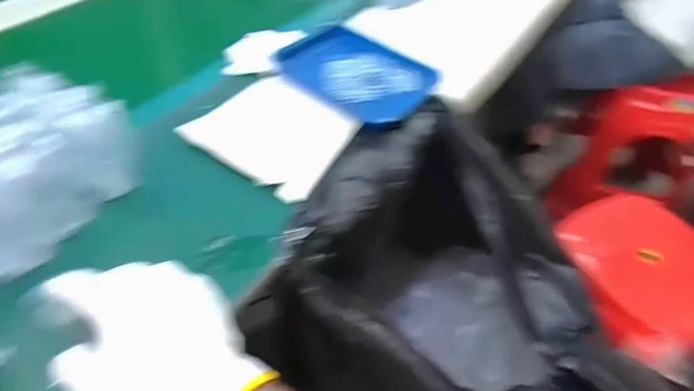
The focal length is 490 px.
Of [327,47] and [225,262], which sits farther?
[327,47]

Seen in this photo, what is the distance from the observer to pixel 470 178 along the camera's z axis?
2.221 feet

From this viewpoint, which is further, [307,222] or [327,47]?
[327,47]

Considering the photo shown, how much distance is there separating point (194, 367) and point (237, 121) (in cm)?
32.6

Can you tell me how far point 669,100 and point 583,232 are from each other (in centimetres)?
54.5

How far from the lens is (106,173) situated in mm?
490

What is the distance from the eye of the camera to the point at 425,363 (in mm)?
519

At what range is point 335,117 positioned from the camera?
638 mm

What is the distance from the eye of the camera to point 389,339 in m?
0.512

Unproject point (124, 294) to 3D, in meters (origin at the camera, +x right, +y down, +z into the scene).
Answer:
(-0.181, 0.080, 0.399)

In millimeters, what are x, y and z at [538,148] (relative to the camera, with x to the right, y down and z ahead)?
(572, -141, 1469)

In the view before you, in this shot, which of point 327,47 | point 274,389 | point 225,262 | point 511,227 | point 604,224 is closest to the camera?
point 274,389

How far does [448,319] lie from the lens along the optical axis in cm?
73.6

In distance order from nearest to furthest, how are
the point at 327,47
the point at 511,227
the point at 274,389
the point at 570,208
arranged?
the point at 274,389 < the point at 511,227 < the point at 327,47 < the point at 570,208

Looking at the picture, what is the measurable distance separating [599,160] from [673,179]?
35.7cm

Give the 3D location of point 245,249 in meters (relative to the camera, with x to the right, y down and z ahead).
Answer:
(-0.104, 0.055, 0.502)

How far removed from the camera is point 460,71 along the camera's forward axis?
3.446ft

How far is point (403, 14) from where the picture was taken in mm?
992

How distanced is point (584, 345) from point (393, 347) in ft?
0.919

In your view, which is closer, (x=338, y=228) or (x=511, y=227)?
(x=338, y=228)

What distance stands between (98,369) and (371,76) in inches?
19.74

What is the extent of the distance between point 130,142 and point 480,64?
0.777 meters

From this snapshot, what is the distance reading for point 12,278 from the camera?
0.425 m
